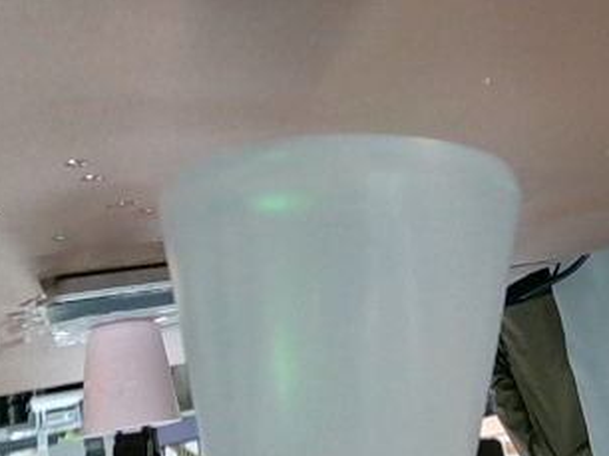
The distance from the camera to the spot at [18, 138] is 13.2 inches.
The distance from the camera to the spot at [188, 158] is 15.5 inches.
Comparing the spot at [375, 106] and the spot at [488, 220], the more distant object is the spot at [375, 106].
